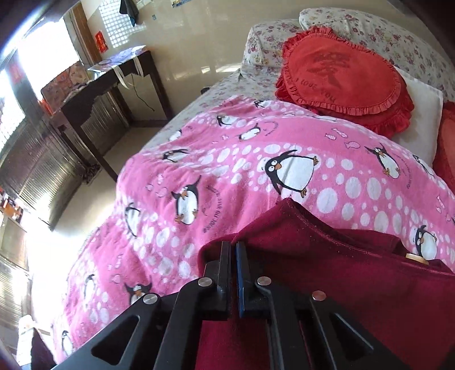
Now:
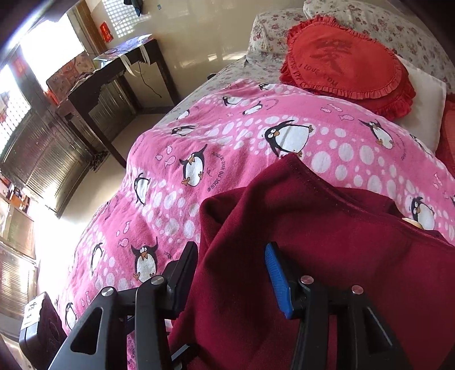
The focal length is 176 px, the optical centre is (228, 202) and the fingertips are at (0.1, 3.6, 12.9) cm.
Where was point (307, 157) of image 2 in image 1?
[312, 195]
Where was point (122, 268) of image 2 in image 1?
[116, 304]
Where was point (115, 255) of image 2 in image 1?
[108, 290]
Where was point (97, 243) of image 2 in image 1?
[90, 274]
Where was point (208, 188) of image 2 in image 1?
[204, 229]
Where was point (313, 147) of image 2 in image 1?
[318, 182]
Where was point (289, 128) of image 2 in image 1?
[292, 160]
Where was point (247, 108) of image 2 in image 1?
[243, 131]
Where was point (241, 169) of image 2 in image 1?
[240, 208]
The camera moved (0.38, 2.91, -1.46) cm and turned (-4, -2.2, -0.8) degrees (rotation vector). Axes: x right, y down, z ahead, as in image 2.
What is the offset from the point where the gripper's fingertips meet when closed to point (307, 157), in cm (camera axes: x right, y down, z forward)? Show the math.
In image 1: (312, 195)
Lens distortion: too large to triangulate
Depth ~ 15.8 cm
Right of the camera ~ 7.8 cm
Down from the camera ~ -4.4 cm
From the fingertips = (right, down, depth) - fingertips = (7.8, -4.4, 15.8) - (0.1, 3.6, 12.9) = (7.7, -8.0, 2.9) cm
Between the fingers? no
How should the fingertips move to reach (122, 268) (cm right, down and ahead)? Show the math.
In image 1: (116, 304)
Lens distortion: too large to triangulate
Depth ~ 18.7 cm
Right of the camera ~ -13.8 cm
Down from the camera ~ 8.6 cm
From the fingertips = (right, down, depth) - fingertips = (-13.8, 8.6, 18.7) - (0.1, 3.6, 12.9) = (-13.9, 5.0, 5.8) cm
Between the fingers? no
